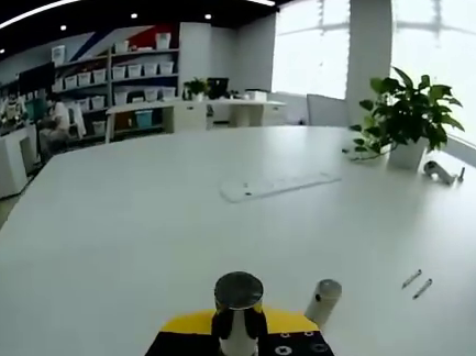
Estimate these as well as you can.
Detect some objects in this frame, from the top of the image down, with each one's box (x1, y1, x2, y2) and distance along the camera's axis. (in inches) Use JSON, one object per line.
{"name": "white storage bin", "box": [155, 33, 171, 49], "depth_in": 149.5}
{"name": "white storage bin", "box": [159, 62, 175, 76], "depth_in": 162.2}
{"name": "white storage bin", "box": [143, 63, 158, 76], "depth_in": 156.5}
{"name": "white storage bin", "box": [112, 66, 126, 80], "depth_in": 146.1}
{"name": "green potted plant", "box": [351, 67, 464, 169], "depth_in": 23.1}
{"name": "white storage bin", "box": [93, 68, 107, 84], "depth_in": 141.2}
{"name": "white storage bin", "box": [77, 71, 91, 87], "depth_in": 137.5}
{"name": "green potted plant", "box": [185, 78, 208, 101], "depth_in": 113.1}
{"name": "white storage bin", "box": [144, 88, 159, 102], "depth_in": 167.7}
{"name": "white storage bin", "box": [114, 92, 128, 105], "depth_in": 157.2}
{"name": "white storage bin", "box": [91, 96, 106, 110], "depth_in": 150.2}
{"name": "white storage bin", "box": [92, 121, 107, 135], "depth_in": 155.0}

